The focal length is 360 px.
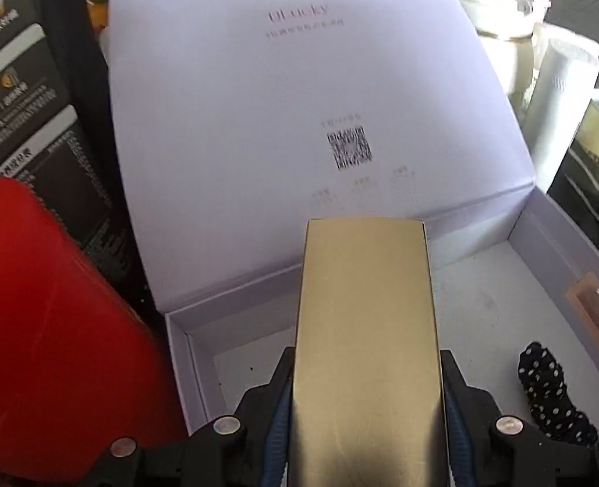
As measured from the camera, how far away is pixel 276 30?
0.561ft

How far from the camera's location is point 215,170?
0.163 m

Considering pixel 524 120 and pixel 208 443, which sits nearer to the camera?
pixel 208 443

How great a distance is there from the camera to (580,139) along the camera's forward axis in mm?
288

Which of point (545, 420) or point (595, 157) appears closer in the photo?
point (545, 420)

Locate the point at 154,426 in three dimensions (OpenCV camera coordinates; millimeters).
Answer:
(-66, 76, 131)

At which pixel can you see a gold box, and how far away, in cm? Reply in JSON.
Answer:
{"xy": [369, 366], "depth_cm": 9.7}

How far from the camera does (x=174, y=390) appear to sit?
0.154 metres

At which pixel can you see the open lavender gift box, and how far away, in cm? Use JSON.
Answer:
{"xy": [482, 232], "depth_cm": 19.8}

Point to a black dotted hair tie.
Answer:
(552,401)

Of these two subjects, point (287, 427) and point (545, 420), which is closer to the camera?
point (287, 427)

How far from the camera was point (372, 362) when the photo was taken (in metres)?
0.097

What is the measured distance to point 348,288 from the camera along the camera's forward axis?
4.43 inches

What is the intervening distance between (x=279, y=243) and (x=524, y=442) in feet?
0.418

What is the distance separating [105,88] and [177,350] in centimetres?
14.1

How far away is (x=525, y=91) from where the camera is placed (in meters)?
0.214

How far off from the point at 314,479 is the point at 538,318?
0.587 feet

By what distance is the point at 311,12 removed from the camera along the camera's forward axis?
6.83 inches

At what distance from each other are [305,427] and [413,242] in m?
0.073

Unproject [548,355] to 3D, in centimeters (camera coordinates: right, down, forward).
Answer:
(12.6, 5.8, 14.5)

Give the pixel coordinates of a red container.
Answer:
[11, 336]
